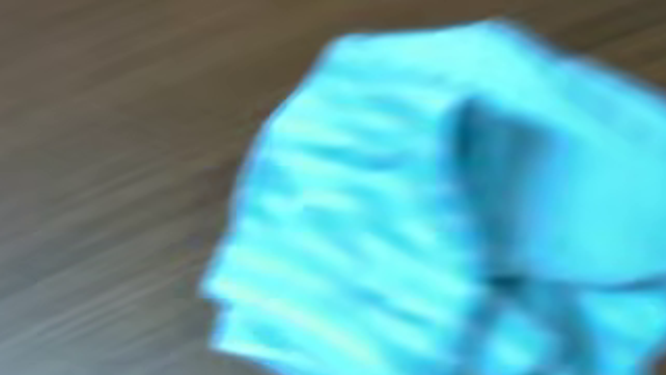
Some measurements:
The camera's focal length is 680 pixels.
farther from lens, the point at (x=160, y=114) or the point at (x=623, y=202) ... point at (x=160, y=114)
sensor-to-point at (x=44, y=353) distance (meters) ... 0.24
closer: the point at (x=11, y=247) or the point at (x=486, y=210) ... point at (x=486, y=210)
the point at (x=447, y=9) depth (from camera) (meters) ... 0.26
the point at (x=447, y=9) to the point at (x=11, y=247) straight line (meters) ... 0.18
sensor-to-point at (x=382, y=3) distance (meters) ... 0.27
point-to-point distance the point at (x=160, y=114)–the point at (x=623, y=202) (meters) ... 0.17
